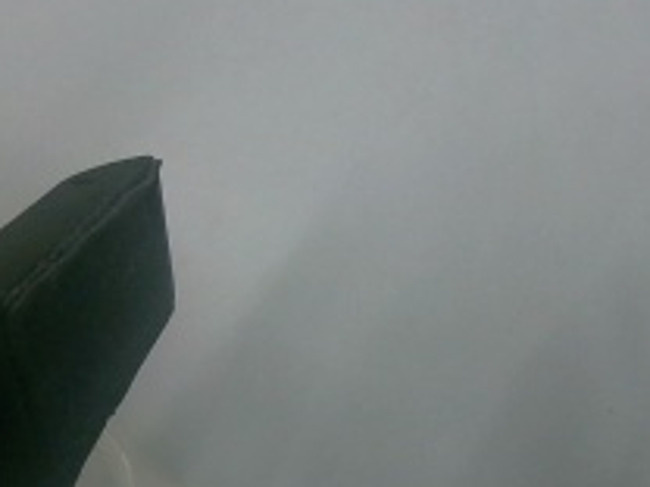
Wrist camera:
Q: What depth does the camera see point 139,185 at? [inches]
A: Around 3.8 inches.
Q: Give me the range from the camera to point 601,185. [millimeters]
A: Estimated at 165 millimeters.
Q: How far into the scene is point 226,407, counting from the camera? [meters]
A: 0.167 meters.
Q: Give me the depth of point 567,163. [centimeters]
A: Roughly 17.1 centimeters.
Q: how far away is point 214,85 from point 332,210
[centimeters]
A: About 7.1 centimeters apart.
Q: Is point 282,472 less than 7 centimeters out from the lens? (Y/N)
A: N.
